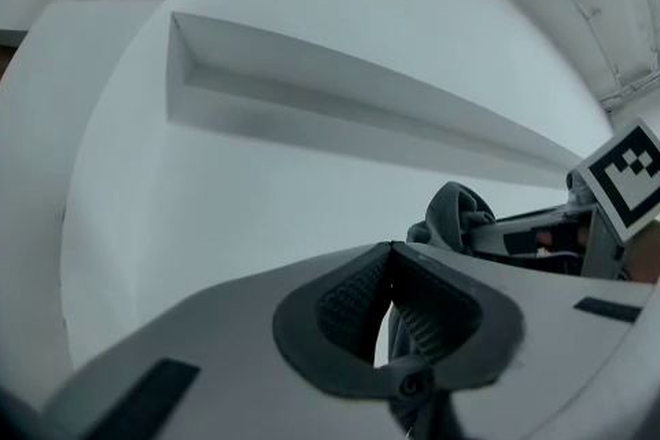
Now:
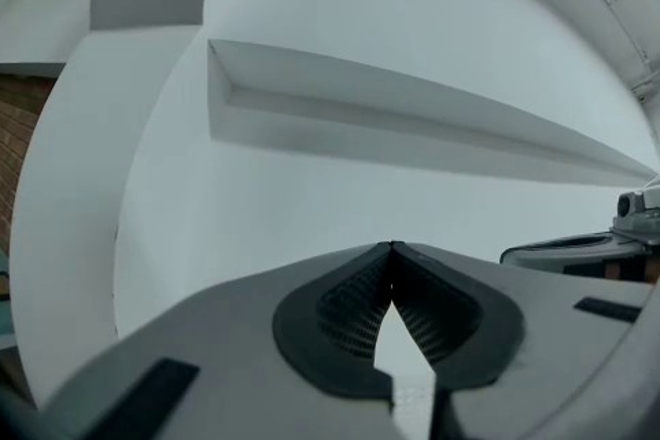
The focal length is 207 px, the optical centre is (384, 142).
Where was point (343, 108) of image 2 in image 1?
[310, 96]
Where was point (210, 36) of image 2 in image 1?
[175, 9]
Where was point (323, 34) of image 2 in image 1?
[293, 16]
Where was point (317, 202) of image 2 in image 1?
[276, 192]
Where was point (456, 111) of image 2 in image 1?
[425, 107]
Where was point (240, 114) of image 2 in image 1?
[201, 95]
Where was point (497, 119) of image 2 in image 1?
[466, 118]
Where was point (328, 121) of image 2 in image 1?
[293, 108]
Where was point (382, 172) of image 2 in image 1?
[345, 164]
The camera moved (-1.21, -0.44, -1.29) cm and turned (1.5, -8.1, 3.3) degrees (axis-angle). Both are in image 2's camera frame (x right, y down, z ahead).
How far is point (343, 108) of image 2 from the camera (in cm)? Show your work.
Same point in image 1: (310, 96)
Lens distortion: small
Without the rotation = (310, 96) rotated by (-1.5, 8.1, -3.3) degrees = (340, 107)
Parallax in x = 340 - 343 = -3 px, too small to triangulate
Estimated depth ≈ 49.1 cm
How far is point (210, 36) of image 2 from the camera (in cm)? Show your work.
Same point in image 1: (175, 9)
Lens distortion: too large to triangulate
Estimated depth ≈ 29.7 cm
